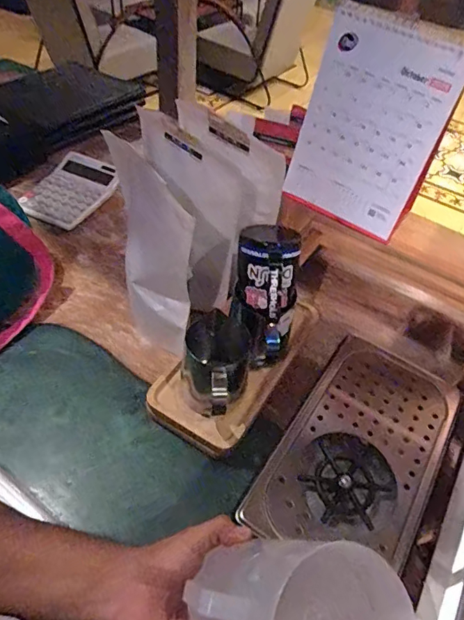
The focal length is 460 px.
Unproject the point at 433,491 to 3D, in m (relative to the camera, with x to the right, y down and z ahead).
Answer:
(0.238, 0.214, 0.534)

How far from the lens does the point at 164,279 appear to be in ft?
1.85

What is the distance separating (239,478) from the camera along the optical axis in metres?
0.55

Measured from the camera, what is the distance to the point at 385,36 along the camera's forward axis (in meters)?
0.45

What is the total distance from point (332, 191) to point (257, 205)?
4.67 inches

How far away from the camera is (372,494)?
530mm

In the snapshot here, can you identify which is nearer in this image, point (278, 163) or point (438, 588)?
point (438, 588)

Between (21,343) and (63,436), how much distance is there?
0.536ft

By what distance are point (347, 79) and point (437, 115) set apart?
0.337 ft

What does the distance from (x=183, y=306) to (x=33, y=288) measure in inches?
9.60

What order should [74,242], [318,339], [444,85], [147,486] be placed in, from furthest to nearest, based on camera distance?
[74,242] > [318,339] > [147,486] > [444,85]

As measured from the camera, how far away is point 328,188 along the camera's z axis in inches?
22.21

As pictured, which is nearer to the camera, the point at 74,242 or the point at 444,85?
the point at 444,85

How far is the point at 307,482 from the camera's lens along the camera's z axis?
1.753 ft

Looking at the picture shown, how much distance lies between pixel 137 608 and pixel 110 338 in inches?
14.83

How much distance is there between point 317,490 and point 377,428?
114mm

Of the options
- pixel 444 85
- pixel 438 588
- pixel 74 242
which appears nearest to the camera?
pixel 438 588

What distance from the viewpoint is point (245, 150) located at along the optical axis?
1.964ft

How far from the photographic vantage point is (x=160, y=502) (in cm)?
54.1

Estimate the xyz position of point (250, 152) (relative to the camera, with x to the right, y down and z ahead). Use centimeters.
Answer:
(2.4, -20.3, 58.5)

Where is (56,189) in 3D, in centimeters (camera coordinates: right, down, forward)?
(-33.7, -23.0, 87.9)

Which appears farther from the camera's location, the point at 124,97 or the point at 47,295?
the point at 124,97

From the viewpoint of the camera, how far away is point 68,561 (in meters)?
0.40
